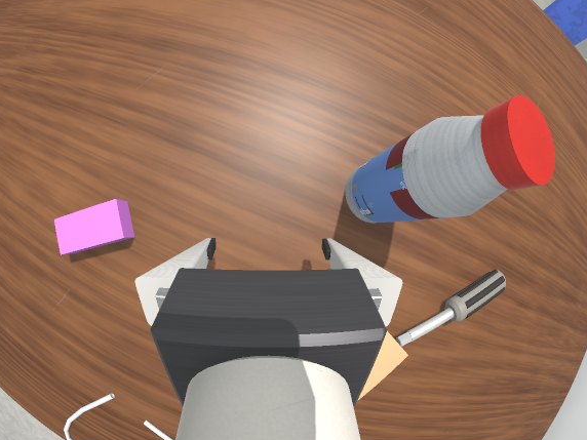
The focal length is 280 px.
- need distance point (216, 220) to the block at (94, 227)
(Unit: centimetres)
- 8.8 cm
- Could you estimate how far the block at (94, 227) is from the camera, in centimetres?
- 15.7 cm
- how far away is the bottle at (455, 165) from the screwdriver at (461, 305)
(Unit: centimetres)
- 15.5 cm
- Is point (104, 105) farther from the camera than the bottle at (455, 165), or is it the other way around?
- point (104, 105)
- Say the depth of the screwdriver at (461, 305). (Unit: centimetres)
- 19.0 cm
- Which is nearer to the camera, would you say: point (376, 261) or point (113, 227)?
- point (113, 227)
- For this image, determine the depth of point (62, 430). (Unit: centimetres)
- 15.5 cm
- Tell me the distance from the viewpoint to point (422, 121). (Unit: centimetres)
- 21.2 cm
